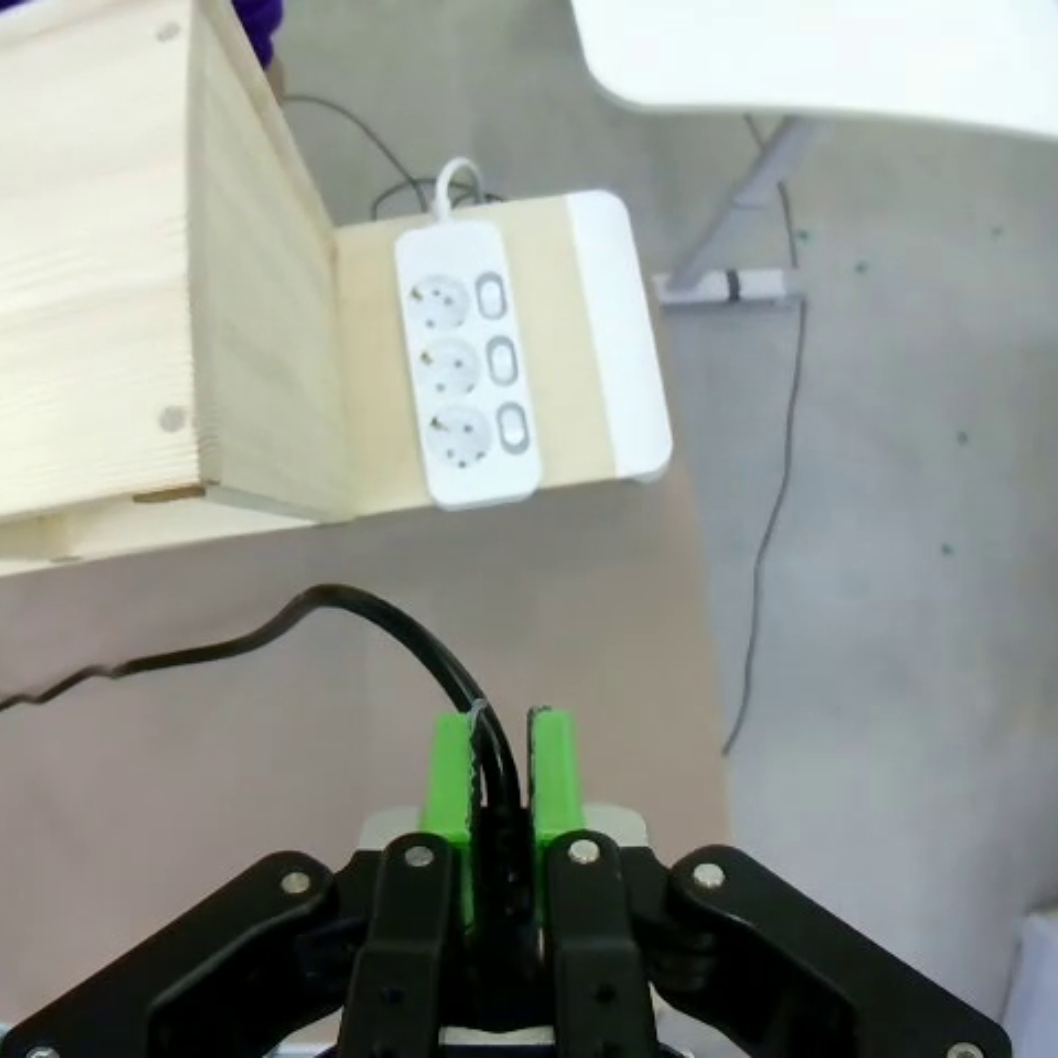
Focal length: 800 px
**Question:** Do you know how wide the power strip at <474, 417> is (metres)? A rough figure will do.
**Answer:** 0.07 m

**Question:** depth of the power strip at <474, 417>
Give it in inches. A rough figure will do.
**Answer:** 19 in

